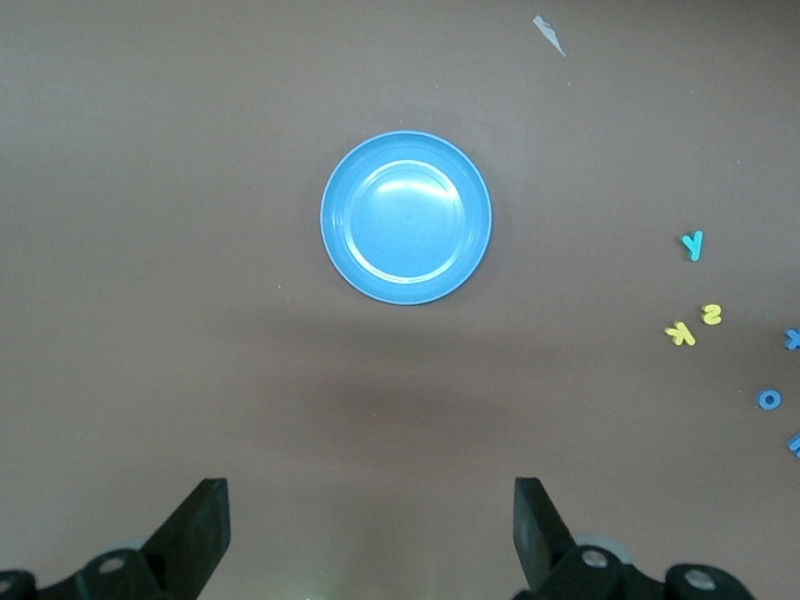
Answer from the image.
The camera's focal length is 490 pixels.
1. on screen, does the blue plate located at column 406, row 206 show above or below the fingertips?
The blue plate located at column 406, row 206 appears above the fingertips in the image.
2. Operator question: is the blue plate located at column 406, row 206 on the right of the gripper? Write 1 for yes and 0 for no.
1
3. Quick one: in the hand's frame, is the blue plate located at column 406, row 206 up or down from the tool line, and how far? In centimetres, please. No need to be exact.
Move the gripper 14 centimetres up.
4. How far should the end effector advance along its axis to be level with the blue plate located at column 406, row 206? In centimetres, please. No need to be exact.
Looks like 42 centimetres.
